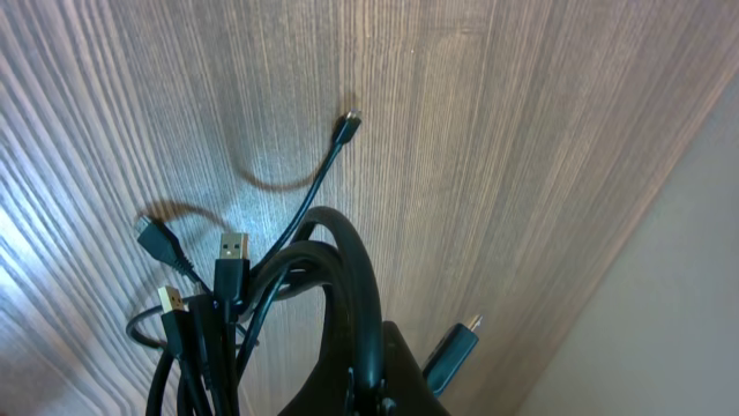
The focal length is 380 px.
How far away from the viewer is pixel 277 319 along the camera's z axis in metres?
0.380

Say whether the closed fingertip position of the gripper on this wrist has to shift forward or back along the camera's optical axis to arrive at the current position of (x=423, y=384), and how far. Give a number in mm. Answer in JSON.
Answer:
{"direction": "back", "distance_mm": 31}

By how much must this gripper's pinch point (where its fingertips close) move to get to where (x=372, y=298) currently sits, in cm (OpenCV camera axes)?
(0.1, -1.4, -1.5)

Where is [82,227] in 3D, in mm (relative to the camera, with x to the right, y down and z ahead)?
(-200, 12, 257)

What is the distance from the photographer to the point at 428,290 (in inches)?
16.80

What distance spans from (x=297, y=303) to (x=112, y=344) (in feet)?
0.548

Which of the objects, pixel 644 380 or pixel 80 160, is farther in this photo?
pixel 644 380

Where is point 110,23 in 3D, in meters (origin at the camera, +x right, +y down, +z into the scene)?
(-0.136, -0.097, 0.193)

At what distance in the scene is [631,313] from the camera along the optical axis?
0.506m

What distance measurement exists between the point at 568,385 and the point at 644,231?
0.327m

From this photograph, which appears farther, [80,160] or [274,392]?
[274,392]

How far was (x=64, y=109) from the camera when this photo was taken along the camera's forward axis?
0.692 ft

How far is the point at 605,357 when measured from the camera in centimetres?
56.0

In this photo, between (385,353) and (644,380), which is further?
(644,380)

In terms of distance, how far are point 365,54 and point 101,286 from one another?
26.8 centimetres

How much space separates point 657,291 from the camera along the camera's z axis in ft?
1.530

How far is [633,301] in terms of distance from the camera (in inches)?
19.75

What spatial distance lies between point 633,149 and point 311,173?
330 mm

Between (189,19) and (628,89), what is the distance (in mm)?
351

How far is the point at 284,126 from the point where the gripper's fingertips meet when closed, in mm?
194

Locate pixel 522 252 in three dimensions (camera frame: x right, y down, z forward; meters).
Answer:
(0.178, 0.050, 0.437)

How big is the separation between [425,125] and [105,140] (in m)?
0.215

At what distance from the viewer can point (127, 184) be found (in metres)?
0.248

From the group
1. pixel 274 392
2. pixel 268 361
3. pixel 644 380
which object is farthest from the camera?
pixel 644 380

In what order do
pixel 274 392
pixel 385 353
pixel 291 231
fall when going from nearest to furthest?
pixel 385 353 < pixel 291 231 < pixel 274 392

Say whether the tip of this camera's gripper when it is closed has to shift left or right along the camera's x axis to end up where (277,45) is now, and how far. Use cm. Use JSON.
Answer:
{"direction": "left", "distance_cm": 5.5}

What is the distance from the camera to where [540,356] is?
2.123ft
